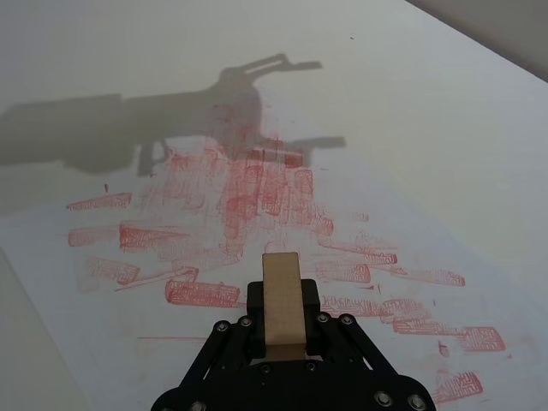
End to end, the red prints spans about forty-two millimetres.
A gripper closing on the red prints needs an opening of about thirteen millimetres.
Looking at the pale tan stamp and the red prints, the one further back is the red prints.
